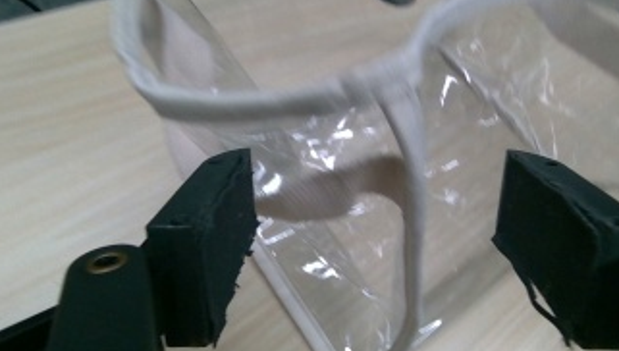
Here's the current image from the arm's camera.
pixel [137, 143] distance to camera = 29.9 cm
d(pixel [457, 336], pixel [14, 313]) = 26.0 cm
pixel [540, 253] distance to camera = 8.0 cm
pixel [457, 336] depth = 26.9 cm
